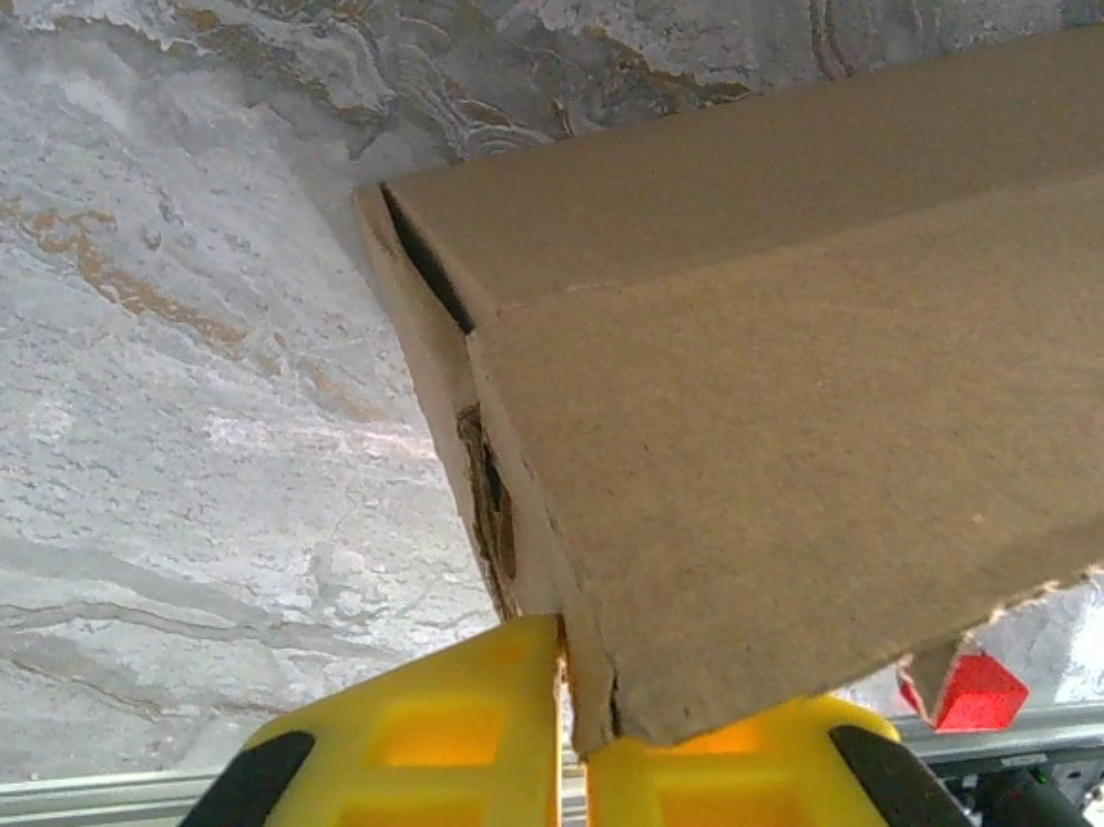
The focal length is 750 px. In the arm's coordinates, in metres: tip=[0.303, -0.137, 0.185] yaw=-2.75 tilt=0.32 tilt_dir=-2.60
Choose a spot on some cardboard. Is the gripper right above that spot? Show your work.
Cardboard: pixel (784, 370)
Spot straight below the gripper: (405, 298)
Offset right in the image ≈ 0.032 m
Offset up in the image ≈ 0.031 m (as if seen from straight overhead; perspective puts the point's pixel below the landing spot)
Image right, in the arm's axes = (cos(yaw), sin(yaw)) = (cos(-2.75), sin(-2.75)) = (-0.924, -0.382)
Image up, in the arm's axes = (-sin(yaw), cos(yaw)) = (0.382, -0.924)
Move = offset right · image right + offset up · image up = 0.032 · (-0.924, -0.382) + 0.031 · (0.382, -0.924) = (-0.018, -0.041) m
New position = tip + move = (0.303, -0.137) + (-0.018, -0.041) = (0.285, -0.178) m
Length of the move = √((-0.018)² + (-0.041)²) = 0.045 m
Lined up (within 0.02 m)? 0.045 ≥ 0.02, so no
